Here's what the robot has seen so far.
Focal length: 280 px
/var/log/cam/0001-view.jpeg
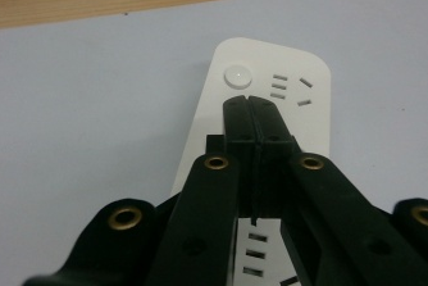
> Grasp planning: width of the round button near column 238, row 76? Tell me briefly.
Approximately 1.4 centimeters.
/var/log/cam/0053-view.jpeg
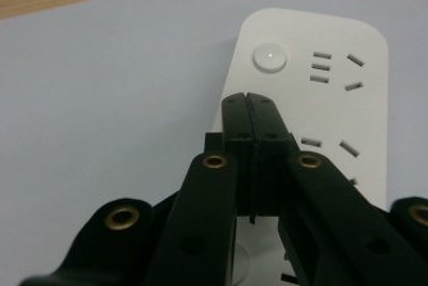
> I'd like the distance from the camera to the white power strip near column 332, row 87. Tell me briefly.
Close to 11.6 centimeters.
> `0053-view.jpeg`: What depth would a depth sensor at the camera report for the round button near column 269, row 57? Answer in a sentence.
It's roughly 12.1 centimeters from the lens.
